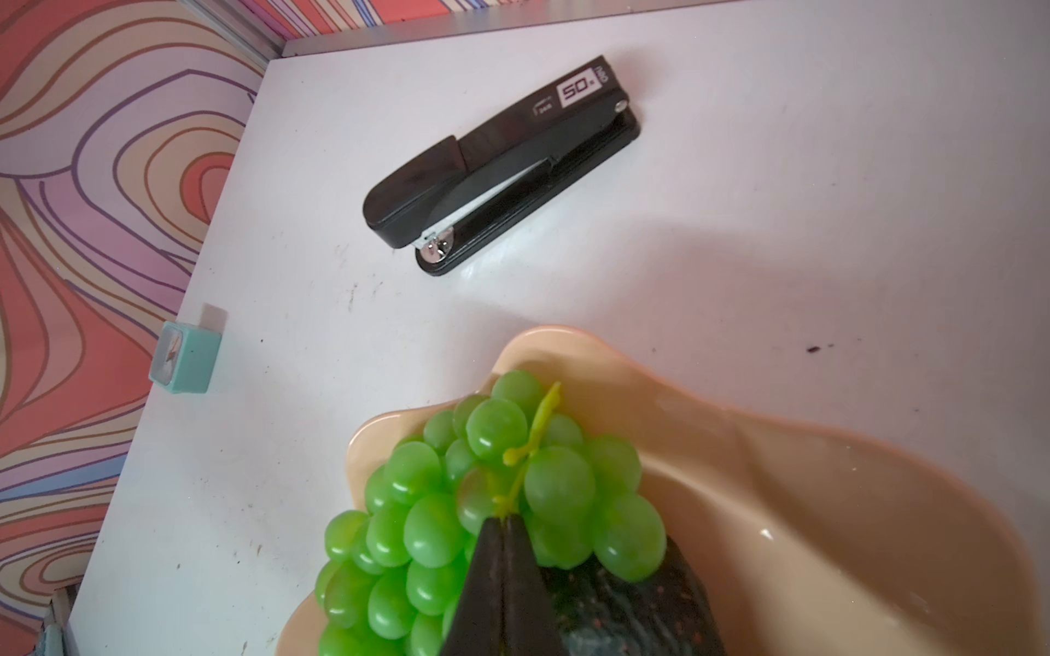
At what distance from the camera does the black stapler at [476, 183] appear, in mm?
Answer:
193 mm.
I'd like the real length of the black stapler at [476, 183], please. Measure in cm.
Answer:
13.9 cm end to end.
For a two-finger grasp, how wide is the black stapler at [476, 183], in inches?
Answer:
2.0 in wide.
